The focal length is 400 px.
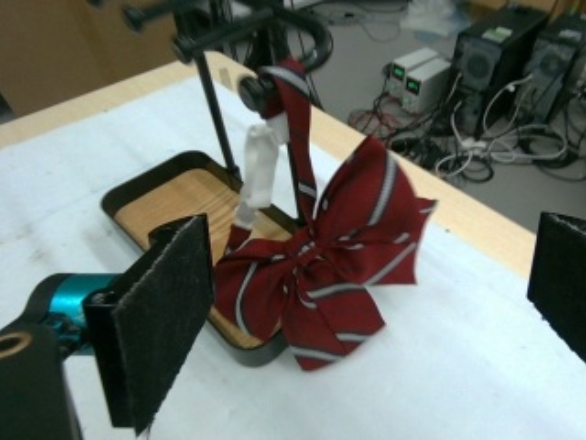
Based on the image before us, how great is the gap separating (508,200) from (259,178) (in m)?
1.276

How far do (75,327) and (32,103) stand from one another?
2000mm

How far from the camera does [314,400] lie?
247mm

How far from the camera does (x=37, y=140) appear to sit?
1.501 ft

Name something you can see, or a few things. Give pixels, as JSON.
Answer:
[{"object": "striped dark red bow tie", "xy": [336, 257]}]

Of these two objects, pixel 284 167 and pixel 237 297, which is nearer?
pixel 237 297

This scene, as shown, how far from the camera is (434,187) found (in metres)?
0.391

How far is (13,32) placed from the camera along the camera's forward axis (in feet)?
5.070

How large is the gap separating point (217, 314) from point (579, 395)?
237 millimetres

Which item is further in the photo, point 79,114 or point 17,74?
point 17,74

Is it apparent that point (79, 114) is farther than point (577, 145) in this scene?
No

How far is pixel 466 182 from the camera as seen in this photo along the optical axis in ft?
4.306

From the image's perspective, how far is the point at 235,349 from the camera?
0.246 meters

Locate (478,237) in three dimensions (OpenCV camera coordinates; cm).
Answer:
(16.4, 1.5, 33.7)

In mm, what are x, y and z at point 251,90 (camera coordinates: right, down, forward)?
(-14, -46, 143)

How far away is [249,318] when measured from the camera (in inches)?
8.60

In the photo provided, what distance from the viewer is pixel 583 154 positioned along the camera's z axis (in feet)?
4.444

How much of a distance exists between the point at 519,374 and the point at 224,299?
194 mm
